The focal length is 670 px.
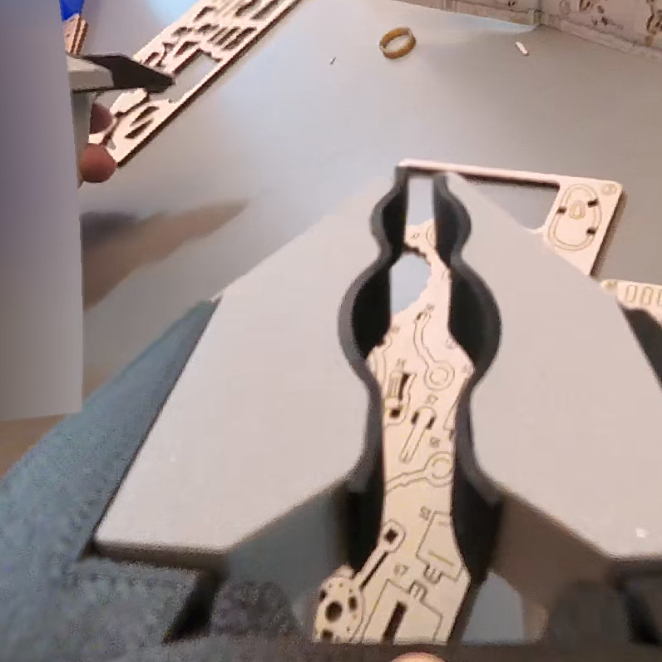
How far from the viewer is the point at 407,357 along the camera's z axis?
0.21 meters

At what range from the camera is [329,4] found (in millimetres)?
370

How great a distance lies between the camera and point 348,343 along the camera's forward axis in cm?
9.0

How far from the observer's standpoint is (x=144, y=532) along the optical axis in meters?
0.07

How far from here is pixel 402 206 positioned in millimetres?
126

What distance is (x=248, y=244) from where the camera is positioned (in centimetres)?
27.9

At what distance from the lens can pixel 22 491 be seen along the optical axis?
3.05 inches

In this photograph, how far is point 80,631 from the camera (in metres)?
0.07

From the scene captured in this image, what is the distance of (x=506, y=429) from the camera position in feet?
0.25
